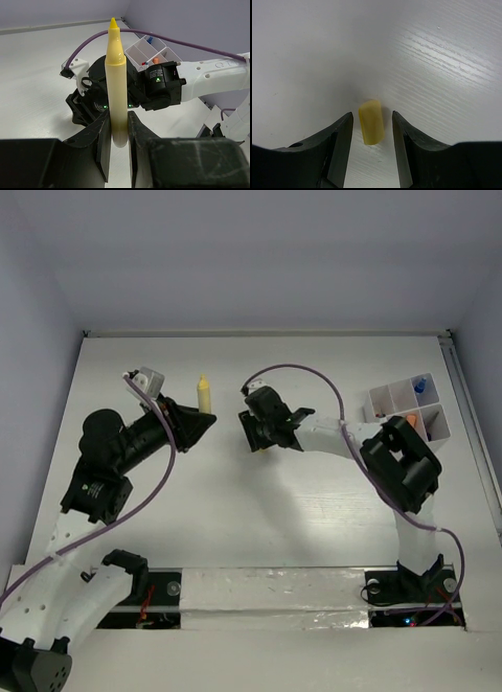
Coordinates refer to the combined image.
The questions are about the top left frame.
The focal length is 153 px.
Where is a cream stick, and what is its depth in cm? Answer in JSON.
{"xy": [117, 78], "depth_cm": 10.5}
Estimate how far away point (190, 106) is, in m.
0.71
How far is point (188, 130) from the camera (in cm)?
61.5
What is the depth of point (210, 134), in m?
0.64
